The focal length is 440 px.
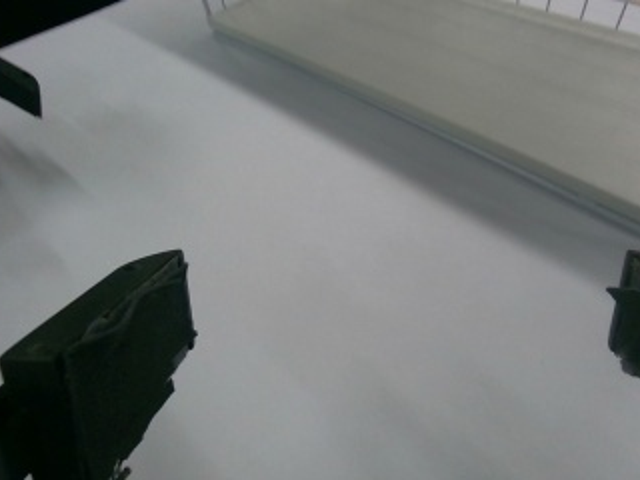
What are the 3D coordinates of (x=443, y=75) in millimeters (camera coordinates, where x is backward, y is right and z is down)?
(-276, 80, -108)

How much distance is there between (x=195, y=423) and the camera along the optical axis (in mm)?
182

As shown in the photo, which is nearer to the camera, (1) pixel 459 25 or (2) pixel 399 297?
(2) pixel 399 297

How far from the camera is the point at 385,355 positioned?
0.184 meters

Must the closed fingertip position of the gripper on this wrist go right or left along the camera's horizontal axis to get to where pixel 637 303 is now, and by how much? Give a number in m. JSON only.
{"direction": "right", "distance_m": 0.039}

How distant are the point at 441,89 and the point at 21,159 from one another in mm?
283

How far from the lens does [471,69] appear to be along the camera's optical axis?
0.906ft

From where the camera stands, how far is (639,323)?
0.246 feet

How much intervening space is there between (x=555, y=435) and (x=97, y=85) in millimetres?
388

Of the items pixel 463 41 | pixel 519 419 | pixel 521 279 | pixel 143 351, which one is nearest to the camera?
pixel 143 351

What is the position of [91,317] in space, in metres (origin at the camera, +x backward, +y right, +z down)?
(-0.069, -0.034, 0.012)

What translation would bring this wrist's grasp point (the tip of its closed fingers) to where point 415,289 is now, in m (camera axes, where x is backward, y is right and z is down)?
(-0.089, 0.025, 0.016)

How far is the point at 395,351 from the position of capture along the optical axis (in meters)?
0.184

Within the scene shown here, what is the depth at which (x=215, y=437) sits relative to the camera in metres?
0.177

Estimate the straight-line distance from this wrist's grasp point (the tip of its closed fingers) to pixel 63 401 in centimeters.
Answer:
7.5

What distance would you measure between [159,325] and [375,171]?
7.52 inches

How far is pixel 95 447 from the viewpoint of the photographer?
6.4cm

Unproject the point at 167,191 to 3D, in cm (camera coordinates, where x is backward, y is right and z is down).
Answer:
(-27.0, -9.1, -2.9)

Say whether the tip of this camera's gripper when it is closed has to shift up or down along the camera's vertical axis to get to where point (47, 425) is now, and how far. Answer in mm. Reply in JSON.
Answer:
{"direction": "down", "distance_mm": 18}

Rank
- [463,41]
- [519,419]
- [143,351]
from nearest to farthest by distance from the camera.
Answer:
[143,351] → [519,419] → [463,41]

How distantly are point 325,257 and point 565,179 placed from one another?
128mm

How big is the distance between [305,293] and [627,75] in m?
0.236

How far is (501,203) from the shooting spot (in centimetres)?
22.1

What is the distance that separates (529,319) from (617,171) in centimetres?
9.3

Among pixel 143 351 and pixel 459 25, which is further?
pixel 459 25

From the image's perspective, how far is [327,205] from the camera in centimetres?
24.2
